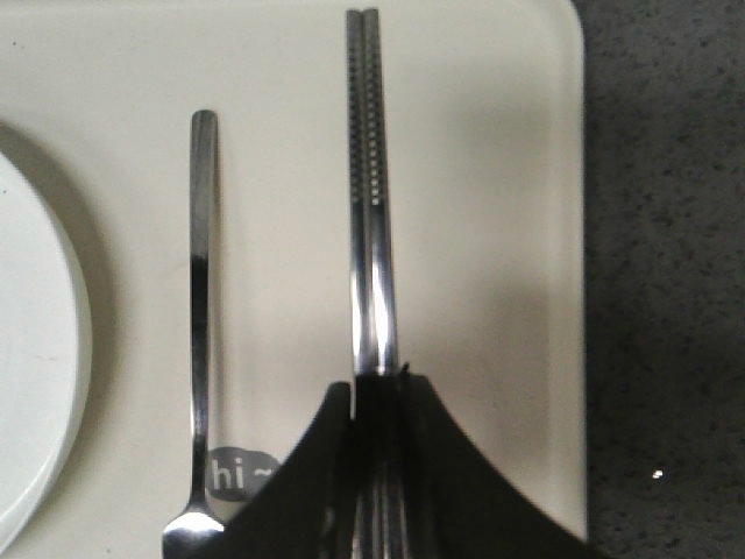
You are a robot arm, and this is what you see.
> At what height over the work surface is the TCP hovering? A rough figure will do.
approximately 80 millimetres
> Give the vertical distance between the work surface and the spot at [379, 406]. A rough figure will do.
approximately 95 millimetres
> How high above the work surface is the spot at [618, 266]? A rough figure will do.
approximately 0 millimetres
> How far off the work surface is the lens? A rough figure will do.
approximately 198 millimetres
